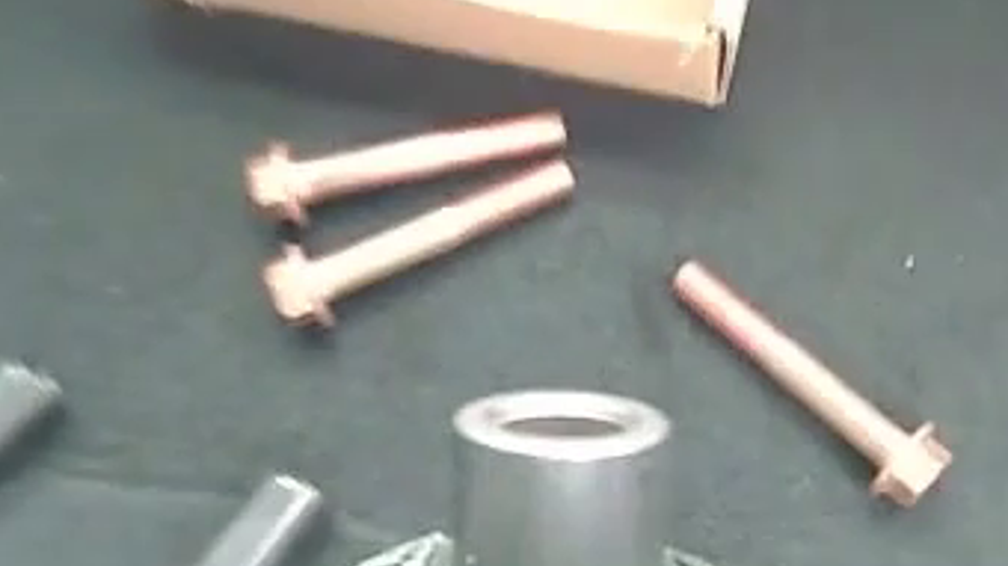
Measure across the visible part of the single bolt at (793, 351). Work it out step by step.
Actual span ≈ 7.0 cm
Opposite edges: (718, 276), (930, 488)
Span in the image = √((930 - 718)² + (488 - 276)²) = 300 px
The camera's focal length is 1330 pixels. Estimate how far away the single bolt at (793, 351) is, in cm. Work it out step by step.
Depth = focal length × actual span / span in the image = 1330 × 7.0 / 300 = 31.0 cm
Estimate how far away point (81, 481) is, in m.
0.32
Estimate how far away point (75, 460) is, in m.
0.32
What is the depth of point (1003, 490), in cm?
30.2
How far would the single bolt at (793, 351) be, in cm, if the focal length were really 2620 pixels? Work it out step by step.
Depth = focal length × actual span / span in the image = 2620 × 7.0 / 300 = 61.1 cm
